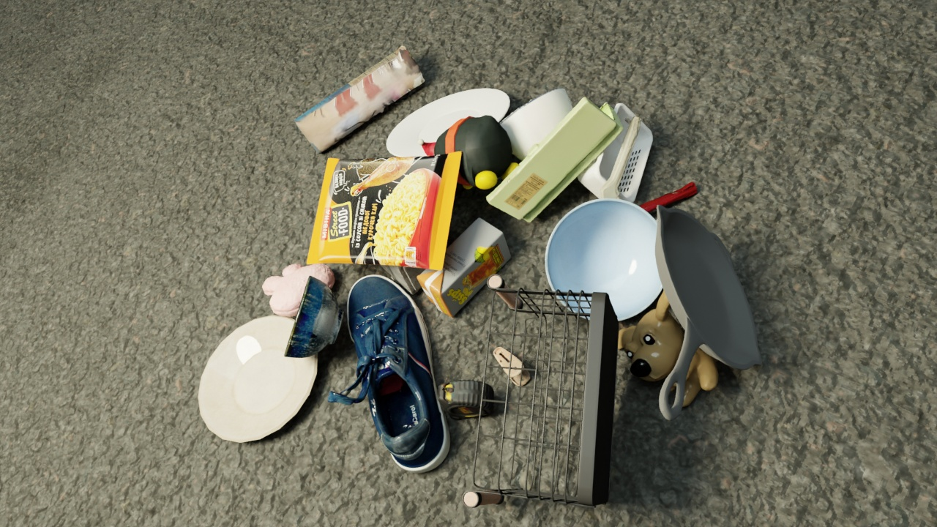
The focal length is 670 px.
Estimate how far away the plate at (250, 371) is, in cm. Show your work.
Opposite edges: (258, 317), (258, 440)
True span across the line of sight ≈ 17.5 cm
Apparent span = 440 - 317 = 123 px
Distance = focal length · true span / apparent span = 670 · 17.5 / 123 = 95.3 cm
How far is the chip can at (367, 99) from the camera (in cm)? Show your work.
Opposite edges: (306, 138), (416, 63)
True span across the line of sight ≈ 23.0 cm
Apparent span = √((416 - 306)² + (138 - 63)²) = 133 px
Distance = focal length · true span / apparent span = 670 · 23.0 / 133 = 115.9 cm
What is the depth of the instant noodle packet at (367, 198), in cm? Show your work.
Opposite edges: (316, 211), (452, 211)
True span across the line of sight ≈ 18.5 cm
Apparent span = 452 - 316 = 136 px
Distance = focal length · true span / apparent span = 670 · 18.5 / 136 = 91.1 cm
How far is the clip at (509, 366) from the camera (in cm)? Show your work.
Opposite edges: (498, 346), (525, 384)
True span across the line of sight ≈ 6.0 cm
Apparent span = √((525 - 498)² + (384 - 346)²) = 47 px
Distance = focal length · true span / apparent span = 670 · 6.0 / 47 = 85.5 cm
